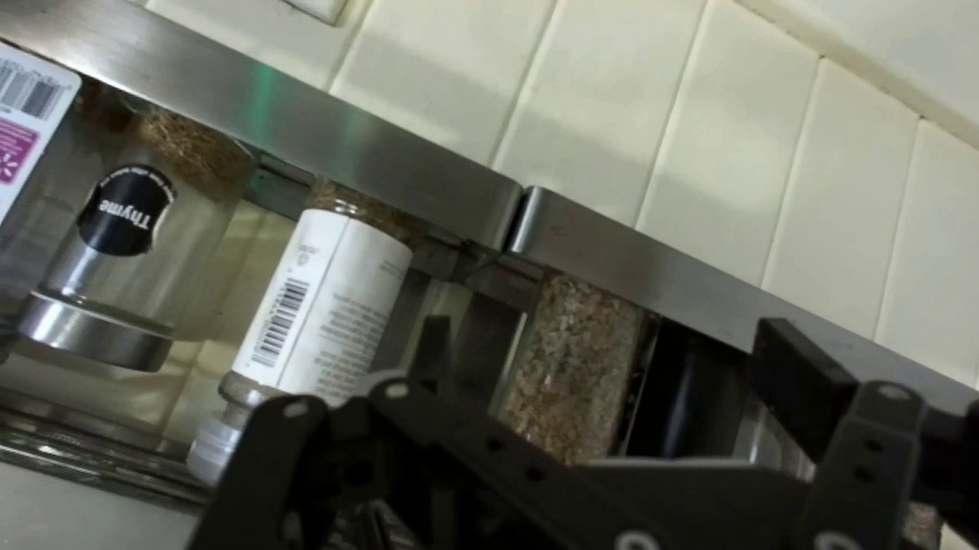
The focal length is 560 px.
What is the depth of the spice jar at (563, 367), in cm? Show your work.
True size ≈ 4.0 cm
Edges: (518, 350), (626, 392)
Size in pixels = √((626 − 518)² + (392 − 350)²) = 116 px
Distance from the camera = focal length × true size / size in pixels = 560 × 4.0 / 116 = 19.3 cm
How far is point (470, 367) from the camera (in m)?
0.260
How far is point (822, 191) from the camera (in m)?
0.333
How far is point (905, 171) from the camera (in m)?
0.355
